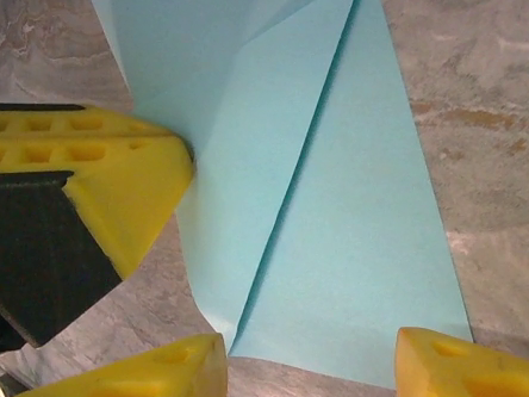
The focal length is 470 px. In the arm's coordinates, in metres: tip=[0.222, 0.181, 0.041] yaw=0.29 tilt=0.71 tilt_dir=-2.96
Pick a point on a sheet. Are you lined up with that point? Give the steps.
Sheet: at (341, 249)
Spot straight below the gripper: (388, 287)
Error right in the image ≈ -0.014 m
Error up in the image ≈ 0.006 m
Image right, in the arm's axes = (cos(yaw), sin(yaw)) = (cos(0.29), sin(0.29)) = (0.958, 0.286)
Image up, in the arm's axes = (-sin(yaw), cos(yaw)) = (-0.286, 0.958)
Move = error right × image right + error up × image up = -0.014 × (0.958, 0.286) + 0.006 × (-0.286, 0.958) = (-0.015, 0.002) m
Goal = tip + move = (0.222, 0.181) + (-0.015, 0.002) = (0.207, 0.183) m
Length of the move = √((-0.015)² + 0.002²) = 0.015 m
Lined up (within 0.02 m)? 0.015 < 0.02, so yes
